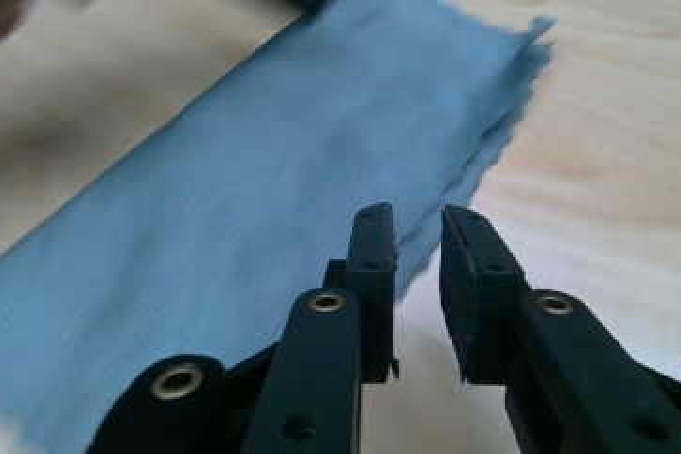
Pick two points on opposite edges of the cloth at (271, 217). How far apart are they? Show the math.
Physical span: about 24.5 cm
Endpoints: (18, 420), (504, 32)
Apparent span = sqrt((504 - 18)^2 + (420 - 32)^2) = 622 px
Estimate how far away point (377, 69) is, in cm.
19.8
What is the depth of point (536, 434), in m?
0.06
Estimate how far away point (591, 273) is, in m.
0.13
